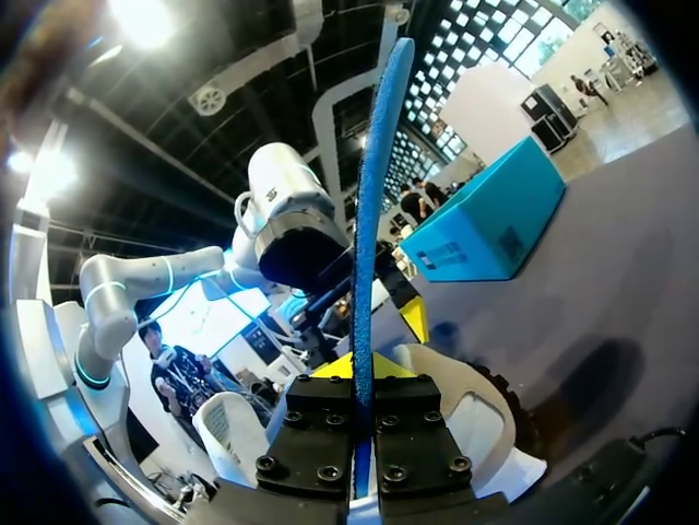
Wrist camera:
The surface at (238, 135) sits 4.04 m from the camera.
The segment joining the surface at (340, 126) and the surface at (238, 135) has a length of 2.93 m.
The surface at (428, 265) is at a depth of 0.56 m.
